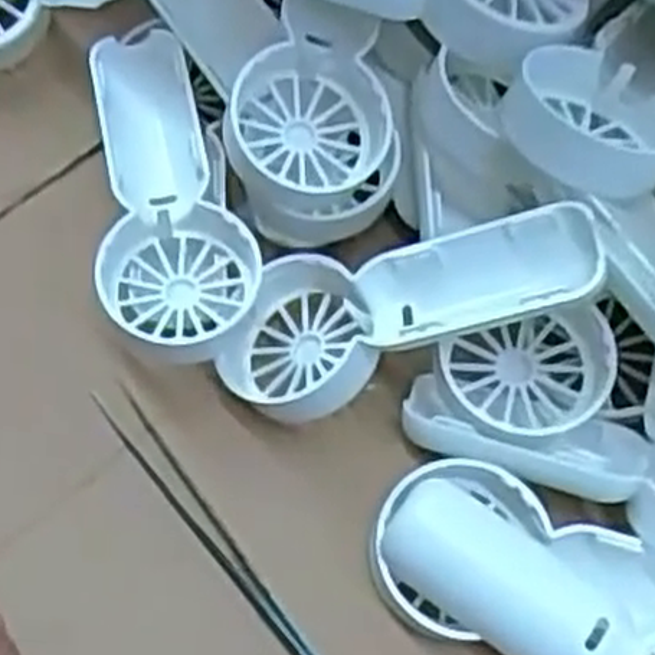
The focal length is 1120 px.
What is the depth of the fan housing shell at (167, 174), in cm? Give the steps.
Edges: (92, 49), (212, 359)
Real size ≈ 10.4 cm
Size in pixels = √((212 − 92)² + (359 − 49)²) = 332 px
Distance = focal length × real size ÷ size in pixels = 1120 × 10.4 ÷ 332 = 35.1 cm
